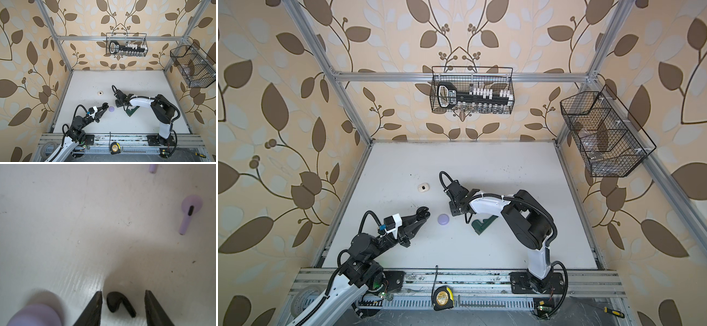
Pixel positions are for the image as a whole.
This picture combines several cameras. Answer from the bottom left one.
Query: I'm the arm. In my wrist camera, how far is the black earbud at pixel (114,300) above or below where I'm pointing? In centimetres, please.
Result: down: 0.8
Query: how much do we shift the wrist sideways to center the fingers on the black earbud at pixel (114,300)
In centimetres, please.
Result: left: 0.8
